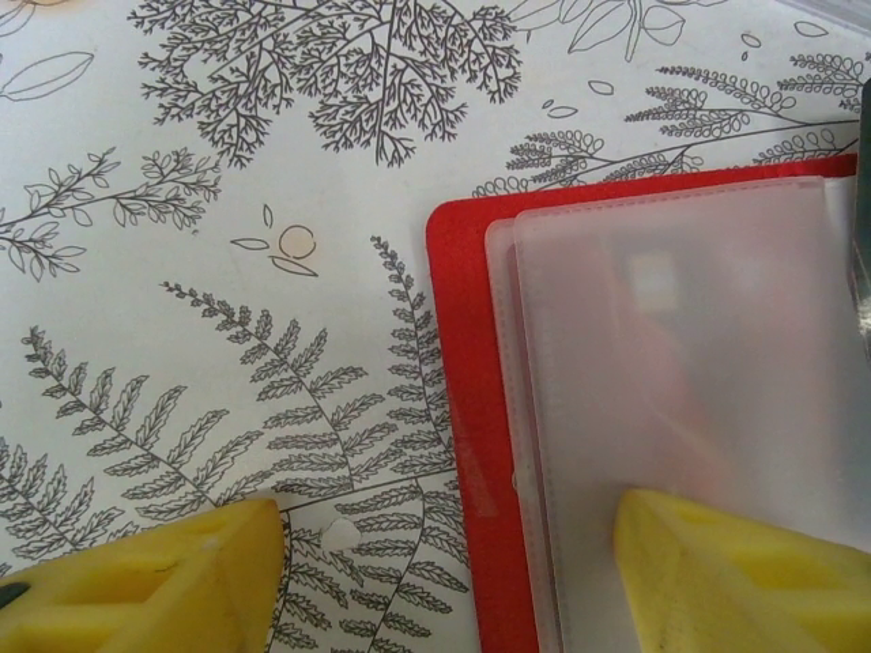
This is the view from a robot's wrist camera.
Does the robot need to move its hand up or down, as its camera sees things, to point at the red card near (x=457, y=225)?
Answer: up
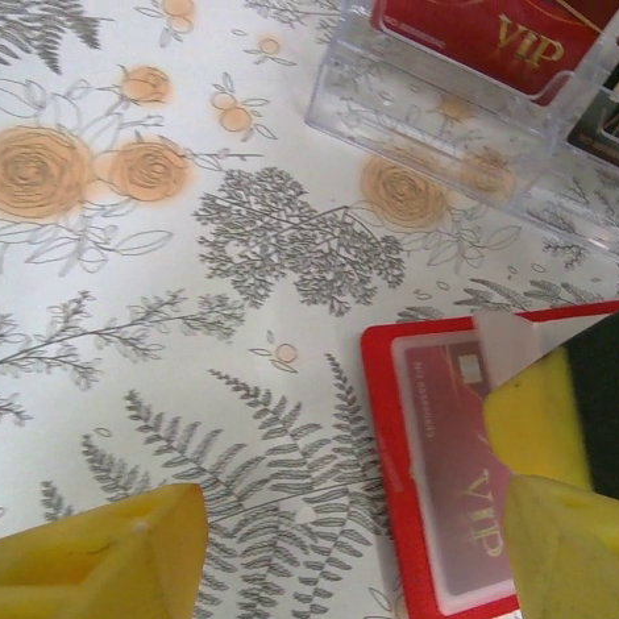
Does the robot need to move its hand up or down, as its camera sees things, to point at the red credit card near (x=520, y=42)?
Answer: up
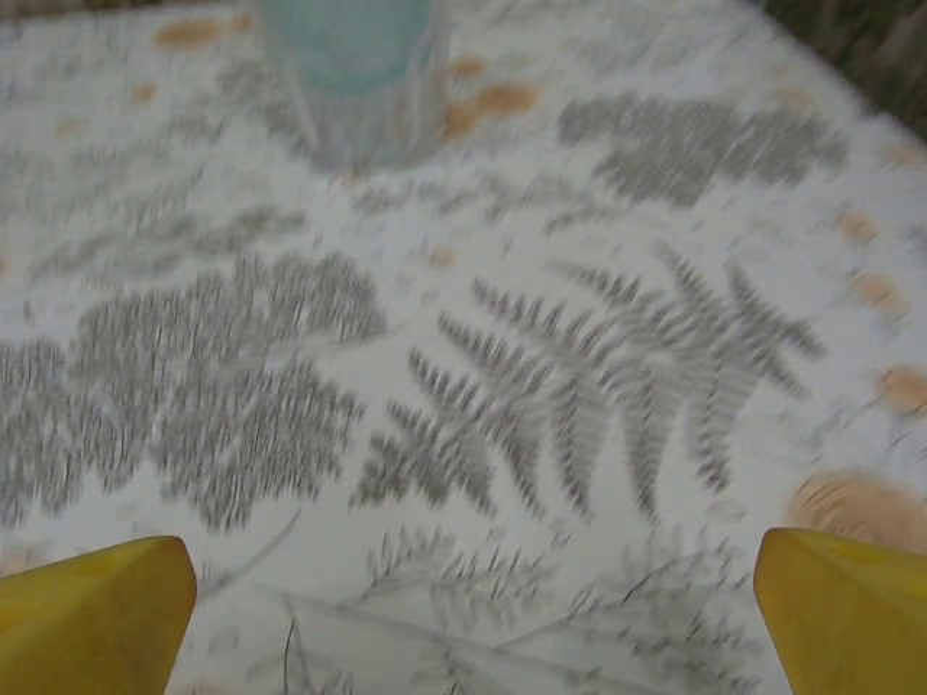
Does the robot need to move its hand up or down, as its camera sees things, to point at the pale blue tumbler near (x=362, y=64)?
Answer: up
